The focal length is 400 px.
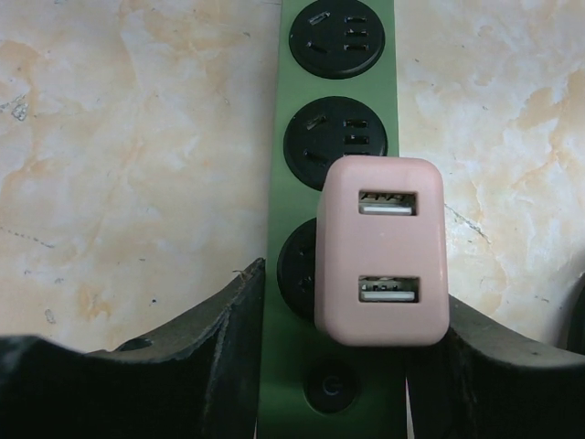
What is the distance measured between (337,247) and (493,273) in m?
0.112

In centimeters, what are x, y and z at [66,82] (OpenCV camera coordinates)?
(-9.6, -5.8, 17.9)

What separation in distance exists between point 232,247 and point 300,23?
0.299ft

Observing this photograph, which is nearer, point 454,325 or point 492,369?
point 492,369

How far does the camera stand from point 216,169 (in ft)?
0.557

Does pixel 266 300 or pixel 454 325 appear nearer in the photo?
pixel 454 325

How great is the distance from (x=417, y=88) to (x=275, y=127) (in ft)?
0.261

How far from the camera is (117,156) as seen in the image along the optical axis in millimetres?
171

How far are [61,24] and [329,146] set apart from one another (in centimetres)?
14.0

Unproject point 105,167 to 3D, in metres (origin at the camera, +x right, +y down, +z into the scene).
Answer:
(-0.076, -0.021, 0.169)

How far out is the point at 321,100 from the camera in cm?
14.3

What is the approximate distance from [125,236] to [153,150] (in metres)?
0.037

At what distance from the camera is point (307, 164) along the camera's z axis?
137 mm

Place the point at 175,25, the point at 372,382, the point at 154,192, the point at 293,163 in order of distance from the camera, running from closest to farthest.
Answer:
the point at 372,382
the point at 293,163
the point at 154,192
the point at 175,25

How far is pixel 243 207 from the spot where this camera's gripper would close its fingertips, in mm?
47

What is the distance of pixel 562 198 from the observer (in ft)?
0.555

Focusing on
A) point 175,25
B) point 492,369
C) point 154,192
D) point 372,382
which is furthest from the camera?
point 175,25

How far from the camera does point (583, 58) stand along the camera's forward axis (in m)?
0.189

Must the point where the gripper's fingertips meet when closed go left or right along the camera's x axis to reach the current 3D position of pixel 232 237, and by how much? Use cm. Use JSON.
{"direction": "left", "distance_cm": 4.0}

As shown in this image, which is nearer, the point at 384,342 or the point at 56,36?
the point at 384,342

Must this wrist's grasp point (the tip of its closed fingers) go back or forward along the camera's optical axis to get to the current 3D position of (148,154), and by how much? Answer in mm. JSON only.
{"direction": "forward", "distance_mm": 23}

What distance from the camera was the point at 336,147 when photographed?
0.137m

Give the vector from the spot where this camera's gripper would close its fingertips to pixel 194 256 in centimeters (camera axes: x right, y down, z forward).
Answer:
(-5.4, -0.5, 1.2)

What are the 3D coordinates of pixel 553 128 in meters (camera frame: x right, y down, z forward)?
(0.127, -0.044, 0.178)

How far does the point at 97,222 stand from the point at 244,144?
0.066 m

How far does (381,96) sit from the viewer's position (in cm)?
14.4

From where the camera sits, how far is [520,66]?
0.186 m
